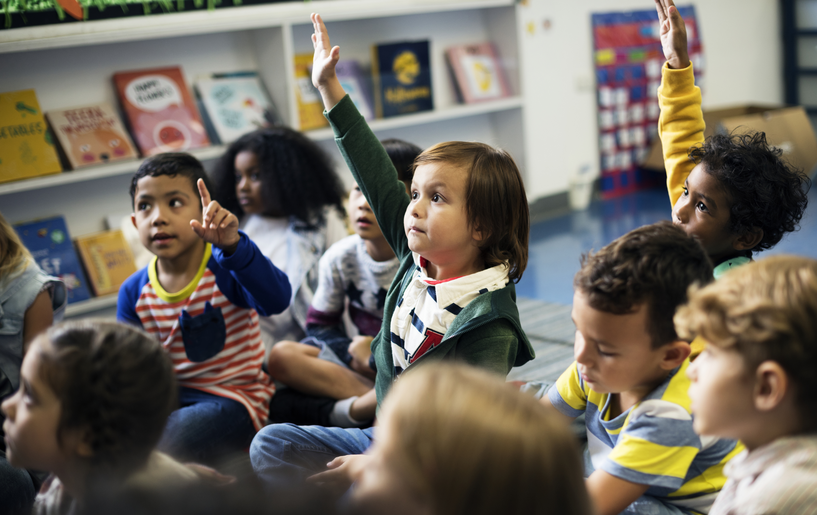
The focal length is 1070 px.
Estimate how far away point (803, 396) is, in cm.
136.9
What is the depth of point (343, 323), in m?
2.127
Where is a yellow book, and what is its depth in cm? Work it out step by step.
Position in the image: (307, 95)
Opposite edges: (300, 54), (314, 128)
Size in pixels = √((314 − 300)² + (128 − 54)²) = 75 px
Actual size ≈ 21.2 cm
Distance from the camera = focal length × actual size ÷ size in pixels = 1070 × 21.2 ÷ 75 = 302.5 cm
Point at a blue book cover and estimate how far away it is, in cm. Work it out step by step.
Position in the image: (55, 254)
Opposite edges: (33, 221), (86, 299)
Size in pixels = √((86 − 33)² + (299 − 221)²) = 94 px
Actual size ≈ 22.9 cm
Distance from the camera = focal length × actual size ÷ size in pixels = 1070 × 22.9 ÷ 94 = 260.7 cm
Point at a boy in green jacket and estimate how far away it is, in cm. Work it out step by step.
Position in the image: (430, 275)
Opposite edges: (351, 481), (456, 141)
Size in pixels = √((456 − 351)² + (481 − 141)²) = 356 px
Actual size ≈ 56.9 cm
Distance from the camera = focal length × actual size ÷ size in pixels = 1070 × 56.9 ÷ 356 = 171.0 cm
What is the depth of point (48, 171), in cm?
256.7
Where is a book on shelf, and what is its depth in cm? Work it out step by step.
Position in the image: (160, 110)
Opposite edges: (128, 71), (191, 149)
Size in pixels = √((191 − 128)² + (149 − 71)²) = 100 px
Actual size ≈ 25.6 cm
Distance from the camera = focal length × actual size ÷ size in pixels = 1070 × 25.6 ÷ 100 = 273.9 cm
